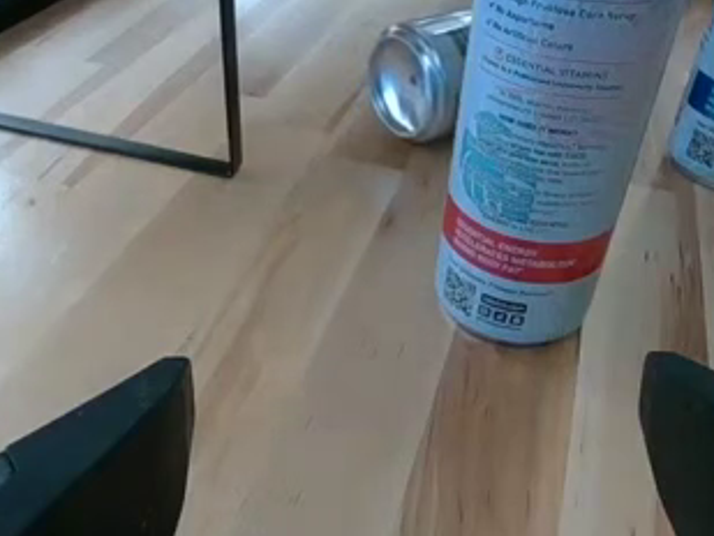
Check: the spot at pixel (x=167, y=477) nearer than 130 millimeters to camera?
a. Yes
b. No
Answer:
a. Yes
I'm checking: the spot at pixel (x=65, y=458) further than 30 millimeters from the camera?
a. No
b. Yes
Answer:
b. Yes
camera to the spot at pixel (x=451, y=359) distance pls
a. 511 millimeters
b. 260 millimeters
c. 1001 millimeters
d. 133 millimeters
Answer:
b. 260 millimeters
